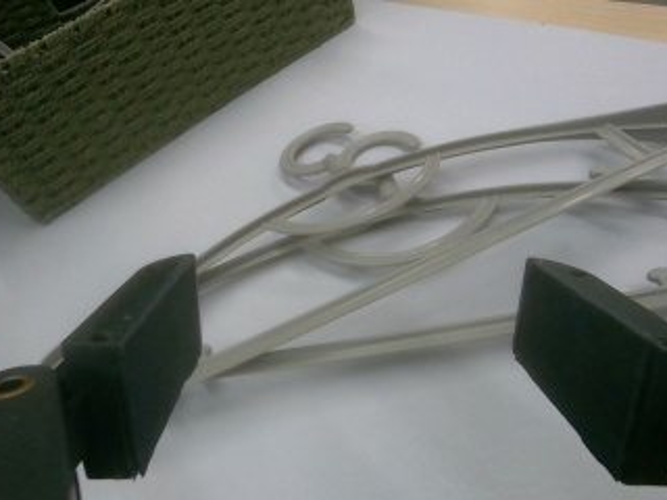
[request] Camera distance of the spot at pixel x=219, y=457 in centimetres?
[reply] 21.7 cm
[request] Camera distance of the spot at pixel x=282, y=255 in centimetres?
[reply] 29.5 cm
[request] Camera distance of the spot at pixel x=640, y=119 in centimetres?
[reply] 28.4 cm
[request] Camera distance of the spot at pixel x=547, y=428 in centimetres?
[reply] 19.6 cm
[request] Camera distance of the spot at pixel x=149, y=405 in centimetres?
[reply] 7.4 cm
